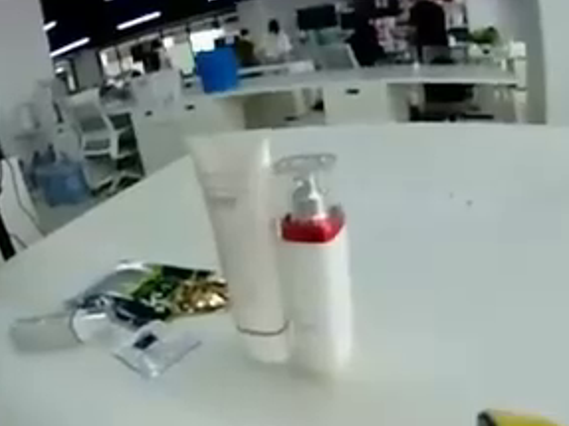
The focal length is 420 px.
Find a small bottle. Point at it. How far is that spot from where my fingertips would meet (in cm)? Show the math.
Where the fingertips would meet: pixel (271, 407), depth ≈ 12.8 cm
Small bottle: pixel (316, 300), depth ≈ 27.3 cm
Ahead = object depth - fingertip depth = 27.3 - 12.8 = 14.5 cm
Right of the fingertips ≈ 4.2 cm
Down from the fingertips ≈ -1.4 cm
Distance = √(ahead² + right² + down²) = √(14.5² + 4.2² + (-1.4)²) = 15.2 cm
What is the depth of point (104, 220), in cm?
74.9
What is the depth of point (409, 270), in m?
0.411
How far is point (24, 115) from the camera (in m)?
3.965
